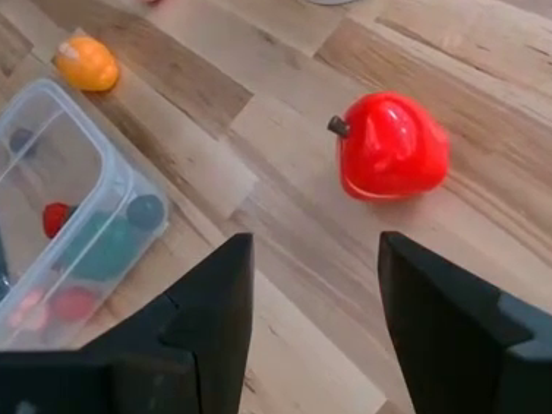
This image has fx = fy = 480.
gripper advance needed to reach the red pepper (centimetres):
12.8
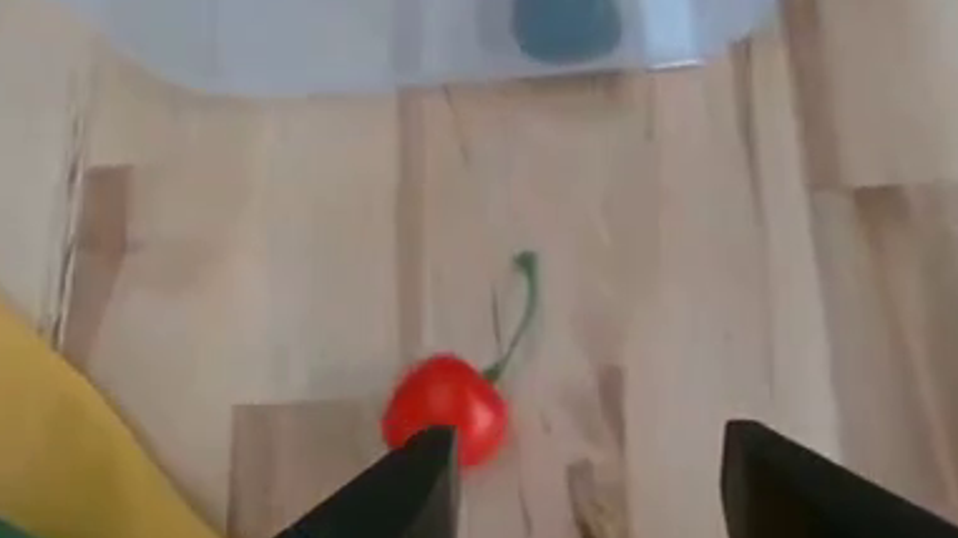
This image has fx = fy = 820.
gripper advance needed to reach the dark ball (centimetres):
8.3
